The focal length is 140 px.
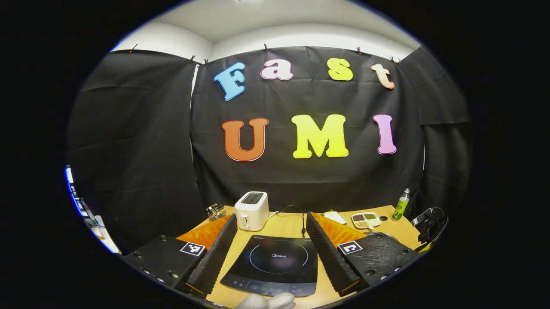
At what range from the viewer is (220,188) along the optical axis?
87.1 centimetres

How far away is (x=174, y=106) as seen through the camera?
67.6 centimetres

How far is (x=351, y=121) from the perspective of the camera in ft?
2.344

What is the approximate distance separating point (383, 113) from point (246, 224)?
1.090 metres

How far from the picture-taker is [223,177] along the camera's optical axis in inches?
33.60

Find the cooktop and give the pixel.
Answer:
(275, 262)

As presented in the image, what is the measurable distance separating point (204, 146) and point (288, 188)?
0.640 meters

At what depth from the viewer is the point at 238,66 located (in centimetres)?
77.1

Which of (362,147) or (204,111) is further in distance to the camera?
(204,111)

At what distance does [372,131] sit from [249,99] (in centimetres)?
81.7

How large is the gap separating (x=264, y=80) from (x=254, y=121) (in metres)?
0.332

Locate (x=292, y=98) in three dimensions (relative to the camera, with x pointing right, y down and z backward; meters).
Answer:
(0.110, -0.409, -0.761)

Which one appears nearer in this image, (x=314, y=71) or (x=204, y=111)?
(x=314, y=71)

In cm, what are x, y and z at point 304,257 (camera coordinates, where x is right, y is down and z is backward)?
(9.7, 37.1, -32.2)

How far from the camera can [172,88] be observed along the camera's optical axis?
2.077 ft

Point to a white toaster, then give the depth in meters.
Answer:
(251, 210), 0.528 meters

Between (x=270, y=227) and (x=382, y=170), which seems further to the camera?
(x=382, y=170)

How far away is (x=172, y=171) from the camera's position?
0.686 meters

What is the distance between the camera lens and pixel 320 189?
30.04 inches
